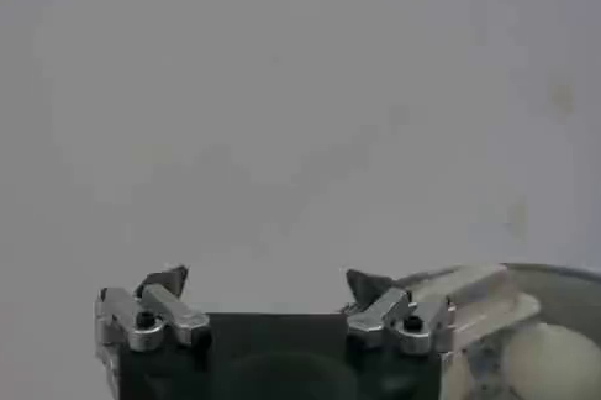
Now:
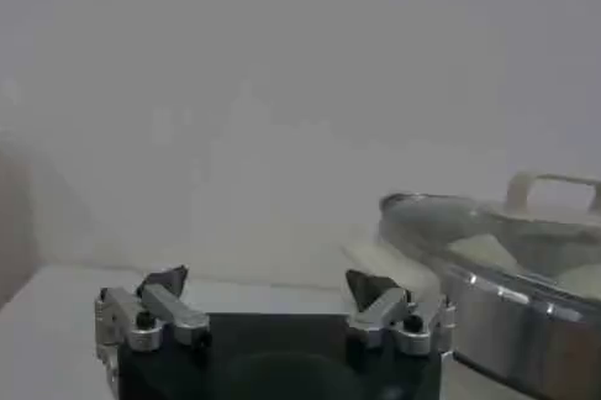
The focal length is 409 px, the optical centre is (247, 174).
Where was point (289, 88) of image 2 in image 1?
[186, 210]
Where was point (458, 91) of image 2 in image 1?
[356, 146]
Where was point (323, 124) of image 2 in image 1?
[236, 230]
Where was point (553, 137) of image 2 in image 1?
[462, 152]
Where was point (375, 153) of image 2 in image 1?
[300, 237]
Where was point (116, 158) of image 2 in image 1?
[27, 355]
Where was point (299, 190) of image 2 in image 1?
[238, 305]
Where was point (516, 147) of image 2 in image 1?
[433, 175]
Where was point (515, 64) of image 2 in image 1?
[399, 100]
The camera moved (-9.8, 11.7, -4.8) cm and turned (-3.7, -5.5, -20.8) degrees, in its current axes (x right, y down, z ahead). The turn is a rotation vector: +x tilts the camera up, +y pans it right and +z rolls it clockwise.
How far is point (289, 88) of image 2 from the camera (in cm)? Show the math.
Same point in image 1: (186, 210)
Lens distortion: small
With the camera's turn undone = (186, 210) rotated by (3.7, 5.5, 20.8) degrees = (221, 167)
Disparity in y = 167 - 88 = 79 px
Pixels from centre = 167 - 174 = -7 px
Depth = (focal length * move down - pixels from centre * move ahead) / disparity = (409 * 11.7 - (-7) * (-4.8)) / 79 = (4785.3 - 33.6) / 79 = 4751.7 / 79 = 60.1 cm
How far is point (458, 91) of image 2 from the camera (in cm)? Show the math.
Same point in image 1: (356, 146)
Lens distortion: small
With the camera's turn undone = (356, 146) rotated by (3.7, 5.5, 20.8) degrees = (407, 168)
Disparity in y = 168 - 91 = 77 px
Pixels from centre = 168 - 174 = -6 px
Depth = (focal length * move down - pixels from centre * move ahead) / disparity = (409 * 11.7 - (-6) * (-4.8)) / 77 = (4785.3 - 28.8) / 77 = 4756.5 / 77 = 61.8 cm
